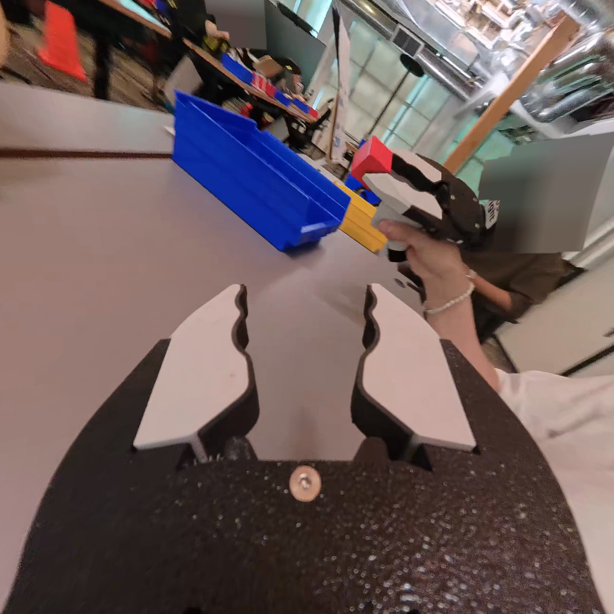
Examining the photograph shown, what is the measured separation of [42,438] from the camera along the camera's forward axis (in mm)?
142

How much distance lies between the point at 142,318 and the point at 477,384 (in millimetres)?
242

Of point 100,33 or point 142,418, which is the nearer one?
point 142,418

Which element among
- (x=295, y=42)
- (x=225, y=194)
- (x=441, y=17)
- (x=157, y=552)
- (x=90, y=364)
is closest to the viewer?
(x=157, y=552)

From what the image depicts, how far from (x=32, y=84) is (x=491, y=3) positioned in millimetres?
5358

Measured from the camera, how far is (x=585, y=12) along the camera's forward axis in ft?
7.43

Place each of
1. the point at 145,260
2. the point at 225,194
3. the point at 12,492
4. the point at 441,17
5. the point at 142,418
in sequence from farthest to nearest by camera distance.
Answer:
the point at 441,17
the point at 225,194
the point at 145,260
the point at 12,492
the point at 142,418

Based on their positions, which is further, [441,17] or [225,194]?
[441,17]

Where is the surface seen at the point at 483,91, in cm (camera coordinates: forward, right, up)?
(444.3, 303.7, 372.1)

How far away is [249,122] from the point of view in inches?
22.00

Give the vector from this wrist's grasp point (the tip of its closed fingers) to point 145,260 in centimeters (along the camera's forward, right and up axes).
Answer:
(12.6, -16.8, 3.8)

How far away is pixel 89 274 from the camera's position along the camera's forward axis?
22.5 centimetres

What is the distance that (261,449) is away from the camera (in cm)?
19.7

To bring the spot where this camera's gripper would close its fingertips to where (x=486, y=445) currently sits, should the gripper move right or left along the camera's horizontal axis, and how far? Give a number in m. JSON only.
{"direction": "right", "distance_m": 0.041}

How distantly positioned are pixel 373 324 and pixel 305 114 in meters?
4.98

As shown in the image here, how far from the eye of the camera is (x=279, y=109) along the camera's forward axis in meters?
3.50

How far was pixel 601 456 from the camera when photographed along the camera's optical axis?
27.2 centimetres

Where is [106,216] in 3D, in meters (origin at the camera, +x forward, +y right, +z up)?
(0.283, -0.220, 0.099)

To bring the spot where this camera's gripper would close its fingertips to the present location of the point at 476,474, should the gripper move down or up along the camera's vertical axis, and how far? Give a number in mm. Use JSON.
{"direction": "down", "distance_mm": 46}

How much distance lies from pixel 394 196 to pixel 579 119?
213.87 inches

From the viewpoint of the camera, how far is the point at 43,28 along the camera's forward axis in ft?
8.82

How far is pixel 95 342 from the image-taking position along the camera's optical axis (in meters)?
0.19

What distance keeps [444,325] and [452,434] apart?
0.33 meters

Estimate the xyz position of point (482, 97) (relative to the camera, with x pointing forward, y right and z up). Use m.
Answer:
(4.403, 2.998, 3.583)

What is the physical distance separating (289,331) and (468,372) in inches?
9.50

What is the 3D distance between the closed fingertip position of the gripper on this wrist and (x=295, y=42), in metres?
6.27

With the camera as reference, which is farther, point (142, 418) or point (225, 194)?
point (225, 194)
